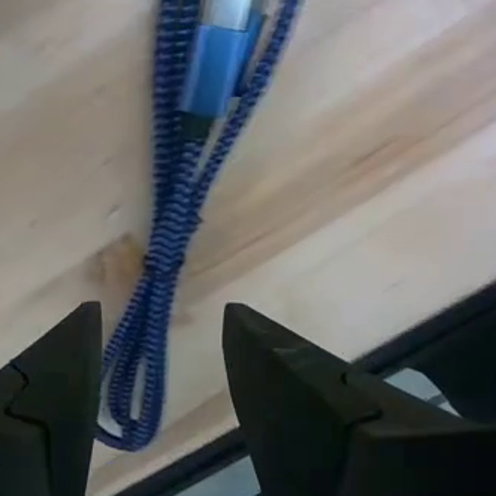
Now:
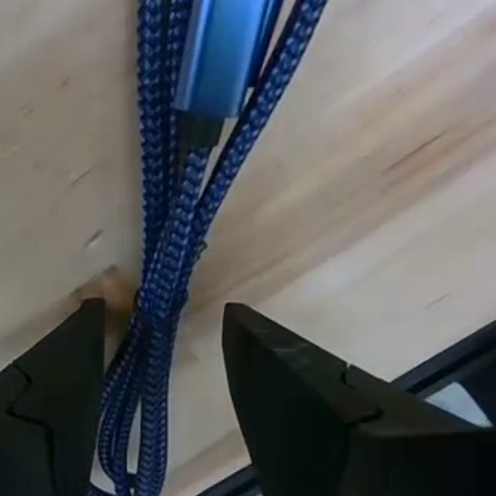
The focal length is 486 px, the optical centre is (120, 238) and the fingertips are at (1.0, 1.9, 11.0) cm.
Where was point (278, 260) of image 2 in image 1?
[260, 238]
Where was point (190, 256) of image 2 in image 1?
[186, 231]
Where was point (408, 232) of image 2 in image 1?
[366, 221]
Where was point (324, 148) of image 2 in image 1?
[297, 147]
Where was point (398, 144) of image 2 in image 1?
[356, 147]
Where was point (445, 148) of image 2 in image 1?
[392, 154]
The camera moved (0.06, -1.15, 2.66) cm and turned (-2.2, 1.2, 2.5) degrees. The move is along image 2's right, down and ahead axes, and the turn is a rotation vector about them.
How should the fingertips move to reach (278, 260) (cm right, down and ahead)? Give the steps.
In image 1: (260, 238)
Lens distortion: small
Corrected for the turn = (260, 238) rotated by (2.2, -1.2, -2.5) degrees = (249, 214)
Shift in y = 214 - 260 = -46 px
Pixels from centre = 214 - 238 = -24 px
Depth = (focal length · move down - pixels from centre · move ahead) / shift = (486 · (-1.15) - (-24) · 2.66) / (-46) = (-558.9 - (-63.84)) / (-46) = -495.06 / (-46) = 10.8 cm
Right of the camera = (x - centre x) · depth / focal length = (278 - 120) · 10.8 / 486 = 3.5 cm
Down from the camera = (y - centre y) · depth / focal length = (260 - 238) · 10.8 / 486 = 0.5 cm
From the fingertips = (right, down, depth) - fingertips = (3.5, 0.5, 10.8) - (1.0, 1.9, 11.0) = (2.5, -1.4, -0.2) cm
Between the fingers? maybe
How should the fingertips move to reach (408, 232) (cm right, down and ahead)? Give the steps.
In image 1: (366, 221)
Lens distortion: small
Corrected for the turn = (366, 221) rotated by (2.2, -1.2, -2.5) degrees = (353, 192)
Shift in x = 353 - 408 = -55 px
Pixels from centre = 353 - 120 = 233 px
Depth = (focal length · move right - pixels from centre · move ahead) / shift = (486 · 0.06 - 233 · 2.66) / (-55) = (29.16 - 619.78) / (-55) = -590.62 / (-55) = 10.7 cm
Right of the camera = (x - centre x) · depth / focal length = (408 - 120) · 10.7 / 486 = 6.3 cm
Down from the camera = (y - centre y) · depth / focal length = (232 - 238) · 10.7 / 486 = -0.1 cm
From the fingertips = (right, down, depth) - fingertips = (6.3, -0.1, 10.7) - (1.0, 1.9, 11.0) = (5.3, -2.0, -0.3) cm
Between the fingers? no
